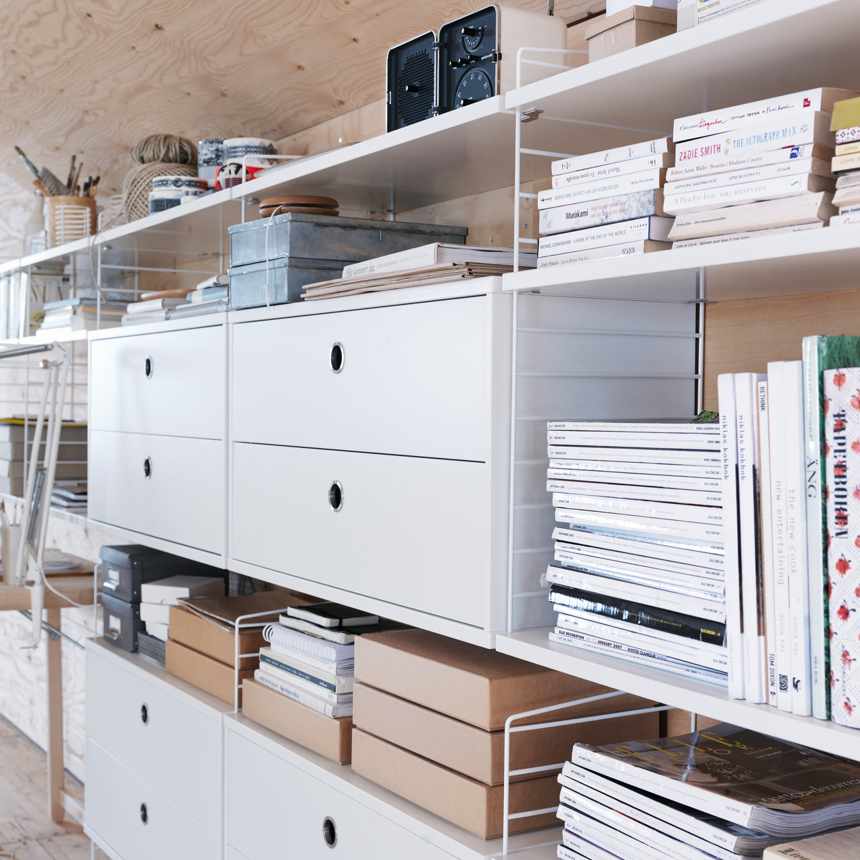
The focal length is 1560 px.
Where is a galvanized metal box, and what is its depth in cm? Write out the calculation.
Pixel: (331, 238)
Endpoints: (230, 242), (467, 231)
Size in pixels = sqrt((467 - 230)**2 + (242 - 231)**2) = 237 px
True size ~ 32.1 cm
Distance from the camera = focal length * true size / size in pixels = 1560 * 32.1 / 237 = 211.3 cm
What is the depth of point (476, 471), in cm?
177.0
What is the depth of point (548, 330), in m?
1.78
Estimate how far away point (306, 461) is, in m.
2.04
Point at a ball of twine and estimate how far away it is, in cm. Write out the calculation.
Pixel: (144, 185)
Endpoints: (122, 205), (192, 164)
Size in pixels = sqrt((192 - 122)**2 + (205 - 164)**2) = 81 px
True size ~ 14.0 cm
Distance from the camera = focal length * true size / size in pixels = 1560 * 14.0 / 81 = 269.6 cm
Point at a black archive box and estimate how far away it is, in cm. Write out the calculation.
Pixel: (143, 570)
Endpoints: (101, 573), (222, 570)
Size in pixels = sqrt((222 - 101)**2 + (573 - 570)**2) = 121 px
True size ~ 20.0 cm
Distance from the camera = focal length * true size / size in pixels = 1560 * 20.0 / 121 = 257.9 cm
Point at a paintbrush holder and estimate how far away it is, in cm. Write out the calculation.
Pixel: (70, 218)
Endpoints: (48, 235), (95, 199)
Size in pixels = sqrt((95 - 48)**2 + (235 - 199)**2) = 59 px
True size ~ 10.9 cm
Distance from the camera = focal length * true size / size in pixels = 1560 * 10.9 / 59 = 288.2 cm
